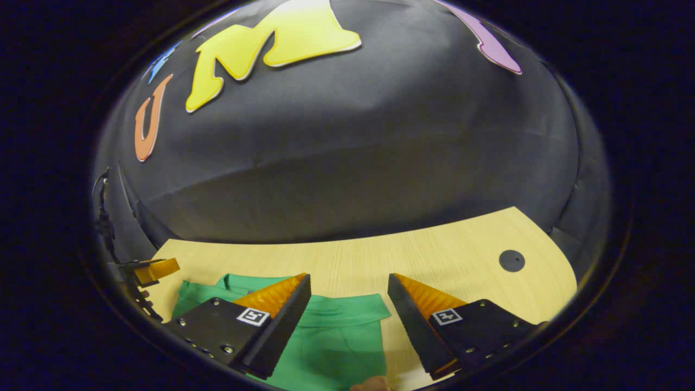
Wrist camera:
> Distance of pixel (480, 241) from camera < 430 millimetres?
yes
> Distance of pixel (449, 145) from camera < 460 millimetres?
yes
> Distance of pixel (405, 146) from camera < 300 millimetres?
yes
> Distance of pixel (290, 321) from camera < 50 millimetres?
no
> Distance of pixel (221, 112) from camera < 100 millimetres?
no
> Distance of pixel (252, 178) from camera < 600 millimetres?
yes
